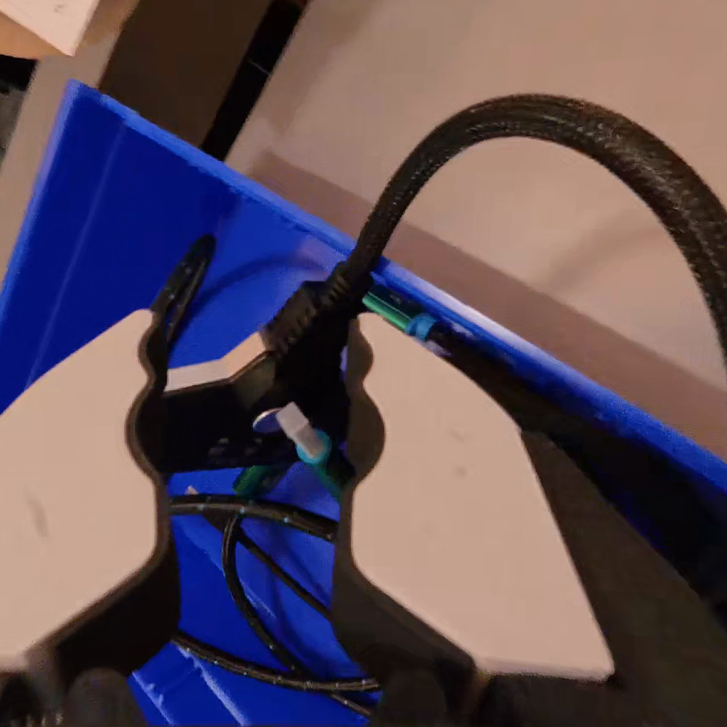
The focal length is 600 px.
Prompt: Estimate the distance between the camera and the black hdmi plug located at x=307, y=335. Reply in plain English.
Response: Around 0.165 m.

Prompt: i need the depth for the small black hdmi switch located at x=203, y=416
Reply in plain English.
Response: 0.177 m from the camera.

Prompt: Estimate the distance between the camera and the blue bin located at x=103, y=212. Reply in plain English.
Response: 0.245 m from the camera.

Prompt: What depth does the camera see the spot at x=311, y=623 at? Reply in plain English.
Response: 0.291 m.

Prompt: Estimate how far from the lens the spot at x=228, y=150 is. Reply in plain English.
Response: The spot at x=228, y=150 sits about 0.311 m away.

